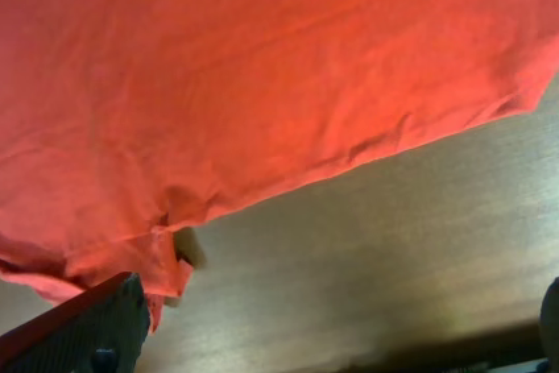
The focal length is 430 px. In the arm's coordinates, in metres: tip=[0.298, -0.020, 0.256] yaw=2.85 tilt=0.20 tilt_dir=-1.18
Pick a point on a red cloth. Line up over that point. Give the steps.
Red cloth: pixel (194, 53)
Spot straight below the gripper: (387, 95)
Offset right in the image ≈ -0.163 m
Offset up in the image ≈ 0.031 m
Image right, in the arm's axes = (cos(yaw), sin(yaw)) = (cos(2.85), sin(2.85)) = (-0.958, 0.287)
Image up, in the arm's axes = (-sin(yaw), cos(yaw)) = (-0.287, -0.958)
Move = offset right × image right + offset up × image up = -0.163 × (-0.958, 0.287) + 0.031 × (-0.287, -0.958) = (0.147, -0.076) m
New position = tip + move = (0.298, -0.020) + (0.147, -0.076) = (0.445, -0.096) m
Length of the move = √(0.147² + (-0.076)²) = 0.165 m
Lined up to begin with (within 0.02 m)? 0.165 ≥ 0.02, so no
